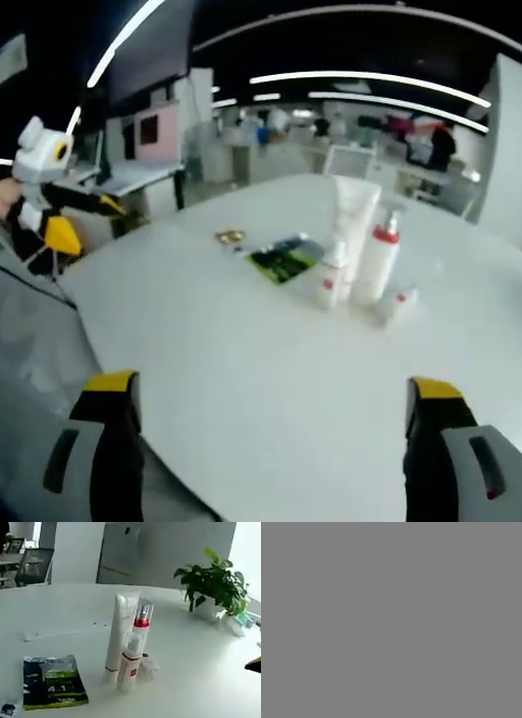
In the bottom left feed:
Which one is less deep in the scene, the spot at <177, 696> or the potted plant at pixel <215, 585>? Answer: spot at <177, 696>
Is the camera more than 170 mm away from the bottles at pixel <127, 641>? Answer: Yes
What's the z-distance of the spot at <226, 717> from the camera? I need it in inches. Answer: 15.7
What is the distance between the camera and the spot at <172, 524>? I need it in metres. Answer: 2.859
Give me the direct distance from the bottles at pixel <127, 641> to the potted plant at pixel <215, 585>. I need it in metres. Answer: 0.789
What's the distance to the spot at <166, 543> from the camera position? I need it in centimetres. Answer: 296.9
